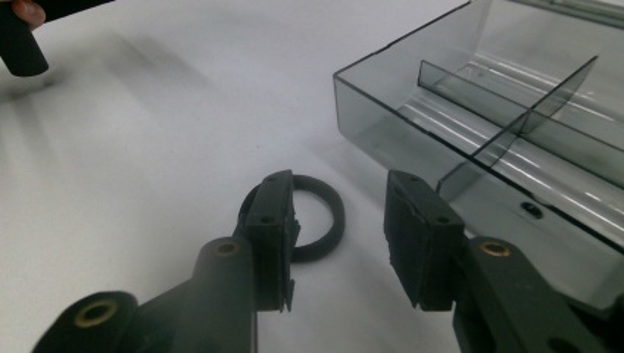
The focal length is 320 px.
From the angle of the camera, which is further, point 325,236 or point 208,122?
point 208,122

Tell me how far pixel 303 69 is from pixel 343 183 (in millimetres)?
106

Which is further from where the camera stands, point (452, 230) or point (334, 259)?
point (334, 259)

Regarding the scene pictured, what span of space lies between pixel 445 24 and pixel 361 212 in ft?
0.355

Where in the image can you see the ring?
(334,221)

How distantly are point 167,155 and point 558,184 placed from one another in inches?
7.76

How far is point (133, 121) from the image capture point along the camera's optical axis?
8.22 inches

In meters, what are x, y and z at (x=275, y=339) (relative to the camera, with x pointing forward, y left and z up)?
(0.114, 0.013, -0.059)

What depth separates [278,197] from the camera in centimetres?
8.3

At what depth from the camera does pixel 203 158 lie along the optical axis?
17.9 cm

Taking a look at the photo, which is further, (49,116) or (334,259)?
(49,116)

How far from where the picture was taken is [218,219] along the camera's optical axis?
15.0 centimetres

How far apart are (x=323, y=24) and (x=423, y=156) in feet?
0.629

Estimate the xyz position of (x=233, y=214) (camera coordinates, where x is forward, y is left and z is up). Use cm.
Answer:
(15.2, 3.7, -1.8)

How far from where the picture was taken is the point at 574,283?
9.5 cm

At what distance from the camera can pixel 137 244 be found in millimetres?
147

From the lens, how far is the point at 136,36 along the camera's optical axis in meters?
0.292

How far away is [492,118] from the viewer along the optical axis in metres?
0.163
